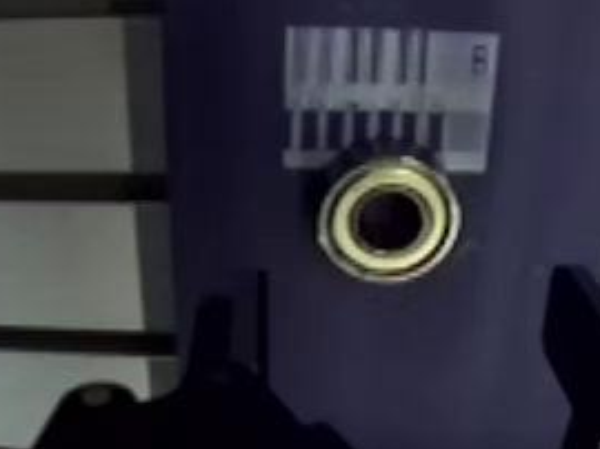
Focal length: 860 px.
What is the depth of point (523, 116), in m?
0.20
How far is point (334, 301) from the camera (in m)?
0.23
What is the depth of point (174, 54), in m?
0.17
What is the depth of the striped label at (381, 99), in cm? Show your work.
True size ≈ 5.1 cm
Endpoints: (282, 97), (491, 102)
Size in the image = √((491 − 282)² + (102 − 97)²) = 209 px
Depth = focal length × true size / size in the image = 860 × 5.1 / 209 = 21.0 cm
